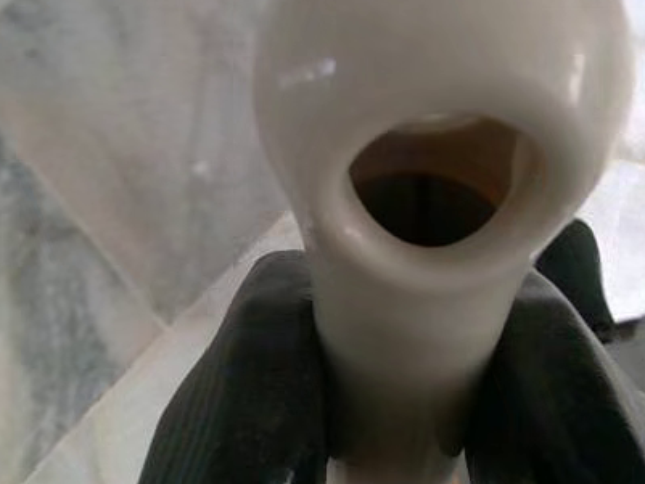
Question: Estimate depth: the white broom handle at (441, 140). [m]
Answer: Roughly 0.063 m from the viewpoint.

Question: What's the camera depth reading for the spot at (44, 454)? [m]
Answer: About 0.629 m from the camera.

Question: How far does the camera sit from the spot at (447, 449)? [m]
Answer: The depth is 0.081 m.

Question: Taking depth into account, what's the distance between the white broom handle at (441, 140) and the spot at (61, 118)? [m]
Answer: Straight line: 0.613 m.

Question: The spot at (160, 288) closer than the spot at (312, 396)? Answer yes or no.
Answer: no

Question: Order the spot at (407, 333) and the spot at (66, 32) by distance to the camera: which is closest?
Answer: The nearer one is the spot at (407, 333).

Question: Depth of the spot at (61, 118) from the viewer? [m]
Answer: I'd estimate 0.612 m.

